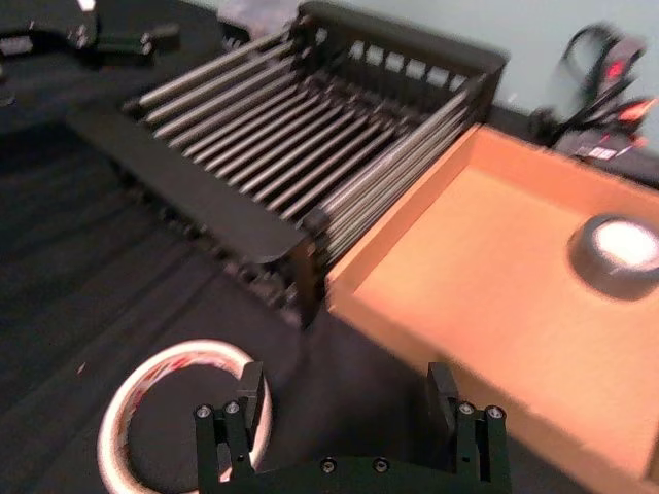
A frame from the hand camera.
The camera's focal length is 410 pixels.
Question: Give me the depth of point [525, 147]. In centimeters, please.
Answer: 32.2 centimeters

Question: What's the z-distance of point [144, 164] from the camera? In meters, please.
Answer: 0.246 meters

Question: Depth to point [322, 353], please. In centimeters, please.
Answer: 25.7 centimeters

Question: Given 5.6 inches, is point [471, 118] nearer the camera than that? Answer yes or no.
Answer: No

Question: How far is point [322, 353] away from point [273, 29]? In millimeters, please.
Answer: 391 millimeters

